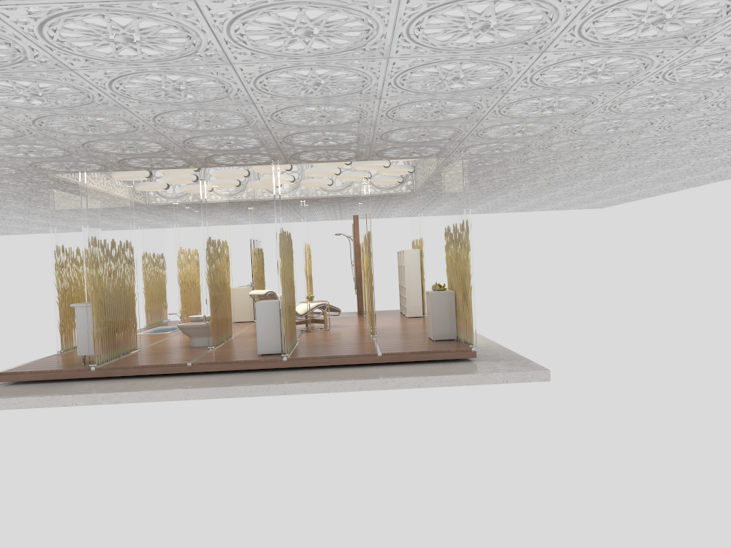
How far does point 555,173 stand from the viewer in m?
12.3

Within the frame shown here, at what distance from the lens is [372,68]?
5.28 m

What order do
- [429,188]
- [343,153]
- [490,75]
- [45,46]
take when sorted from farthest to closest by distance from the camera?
[429,188] > [343,153] > [490,75] > [45,46]

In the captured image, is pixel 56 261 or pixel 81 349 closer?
pixel 81 349

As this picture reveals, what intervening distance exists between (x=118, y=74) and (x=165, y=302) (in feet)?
37.4

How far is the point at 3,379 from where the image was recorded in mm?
8184

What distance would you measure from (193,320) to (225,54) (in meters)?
6.79

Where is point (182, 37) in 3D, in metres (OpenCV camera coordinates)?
(-1.26, -1.63, 4.36)

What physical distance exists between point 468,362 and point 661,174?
7.68 m

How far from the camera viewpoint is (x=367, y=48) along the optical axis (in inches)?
187

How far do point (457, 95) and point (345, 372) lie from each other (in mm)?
3674

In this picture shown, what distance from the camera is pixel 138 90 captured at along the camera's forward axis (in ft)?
18.2

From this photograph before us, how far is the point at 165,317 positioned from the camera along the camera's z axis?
15.8 meters

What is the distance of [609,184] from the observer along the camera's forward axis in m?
14.7

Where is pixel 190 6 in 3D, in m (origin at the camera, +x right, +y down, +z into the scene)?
(-1.07, -1.63, 3.87)

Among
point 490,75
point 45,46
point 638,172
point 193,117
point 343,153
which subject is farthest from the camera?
point 638,172

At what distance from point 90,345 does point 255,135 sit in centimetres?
351

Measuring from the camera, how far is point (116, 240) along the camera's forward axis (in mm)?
9184

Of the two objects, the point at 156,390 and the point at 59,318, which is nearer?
the point at 156,390

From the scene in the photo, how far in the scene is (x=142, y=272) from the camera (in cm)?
1436

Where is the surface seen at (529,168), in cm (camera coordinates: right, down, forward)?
(298, -192, 1153)

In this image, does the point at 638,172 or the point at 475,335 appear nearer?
the point at 475,335

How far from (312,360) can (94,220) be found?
11.3 feet
